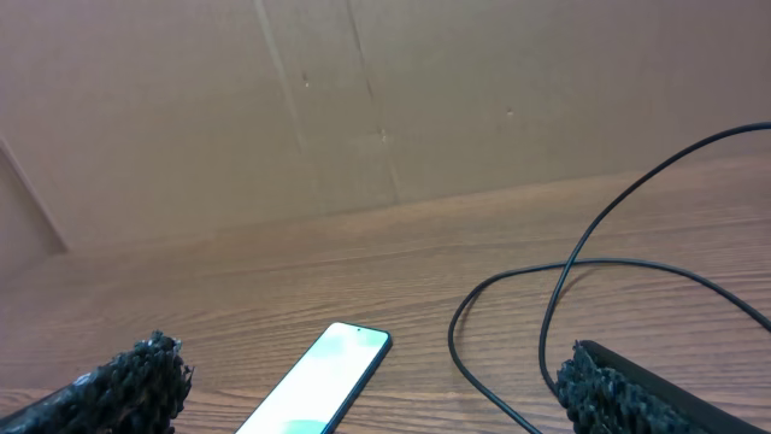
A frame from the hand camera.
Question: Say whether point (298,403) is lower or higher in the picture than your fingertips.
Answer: lower

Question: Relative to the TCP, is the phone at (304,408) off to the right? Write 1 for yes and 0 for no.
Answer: 0

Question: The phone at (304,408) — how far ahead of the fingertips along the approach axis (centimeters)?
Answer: 15 cm

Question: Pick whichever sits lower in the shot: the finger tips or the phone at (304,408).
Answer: the phone at (304,408)

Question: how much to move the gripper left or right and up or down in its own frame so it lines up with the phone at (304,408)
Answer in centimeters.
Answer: 6 cm left; 20 cm down

